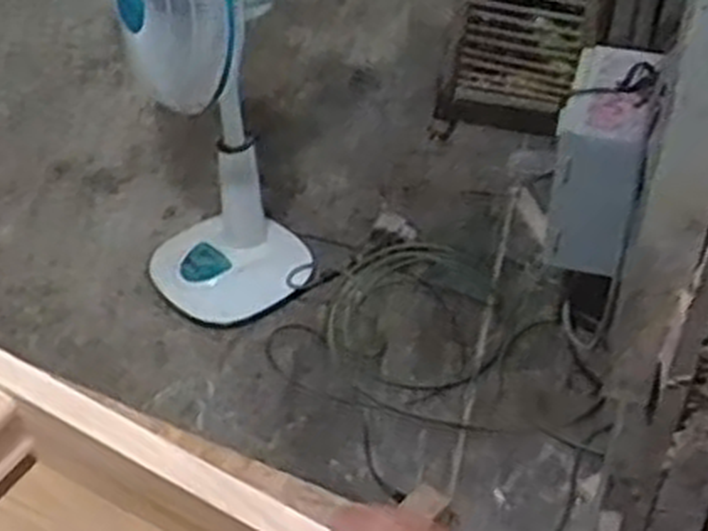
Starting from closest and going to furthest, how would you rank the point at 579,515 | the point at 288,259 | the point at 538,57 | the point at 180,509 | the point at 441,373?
the point at 180,509
the point at 579,515
the point at 441,373
the point at 288,259
the point at 538,57

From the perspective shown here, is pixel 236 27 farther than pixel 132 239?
No

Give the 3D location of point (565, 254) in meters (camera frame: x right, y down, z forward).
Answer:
(0.391, -0.020, 1.878)

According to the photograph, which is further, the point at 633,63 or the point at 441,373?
the point at 441,373

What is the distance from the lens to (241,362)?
2132mm

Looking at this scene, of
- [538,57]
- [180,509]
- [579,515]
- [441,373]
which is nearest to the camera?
[180,509]

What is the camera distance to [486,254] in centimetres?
231.7

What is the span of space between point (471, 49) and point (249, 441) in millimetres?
1154

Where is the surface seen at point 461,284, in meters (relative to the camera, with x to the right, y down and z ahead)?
(0.240, 0.043, 2.265)

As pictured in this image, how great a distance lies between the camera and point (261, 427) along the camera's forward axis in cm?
201.7

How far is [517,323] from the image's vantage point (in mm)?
2209

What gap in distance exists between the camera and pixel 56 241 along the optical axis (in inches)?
94.66

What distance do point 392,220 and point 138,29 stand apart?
0.805m

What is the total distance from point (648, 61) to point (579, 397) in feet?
2.070

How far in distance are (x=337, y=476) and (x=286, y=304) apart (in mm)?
481

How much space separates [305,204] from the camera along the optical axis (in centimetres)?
256.5

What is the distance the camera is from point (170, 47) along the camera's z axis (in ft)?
6.007

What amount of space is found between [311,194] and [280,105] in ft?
1.493

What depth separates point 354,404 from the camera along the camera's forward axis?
2.119 m

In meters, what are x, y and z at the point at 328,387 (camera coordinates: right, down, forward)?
(-0.053, 0.257, 2.133)

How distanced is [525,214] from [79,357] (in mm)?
1050

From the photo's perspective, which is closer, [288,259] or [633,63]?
[633,63]

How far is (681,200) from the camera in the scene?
108.1cm
